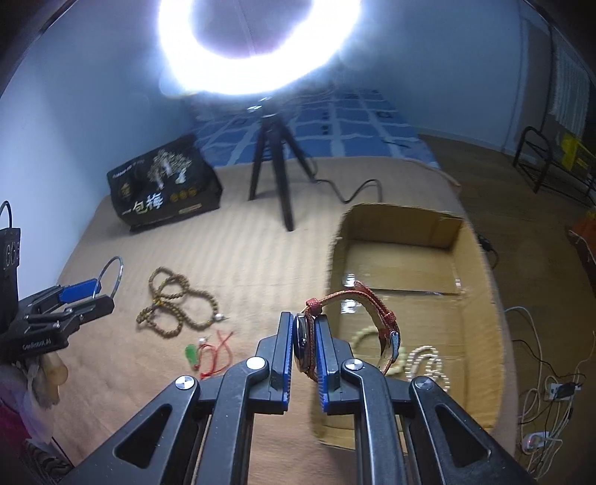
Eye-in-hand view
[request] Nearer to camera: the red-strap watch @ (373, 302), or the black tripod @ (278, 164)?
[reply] The red-strap watch
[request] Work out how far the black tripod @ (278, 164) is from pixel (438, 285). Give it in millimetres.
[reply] Roughly 280 mm
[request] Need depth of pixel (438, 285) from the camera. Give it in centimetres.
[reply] Roughly 25.4 cm
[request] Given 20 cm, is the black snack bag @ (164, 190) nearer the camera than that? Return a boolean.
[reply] False
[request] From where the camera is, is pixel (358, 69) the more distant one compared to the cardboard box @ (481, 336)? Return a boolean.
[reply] True
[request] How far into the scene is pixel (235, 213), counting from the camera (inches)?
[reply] Roughly 15.8 in
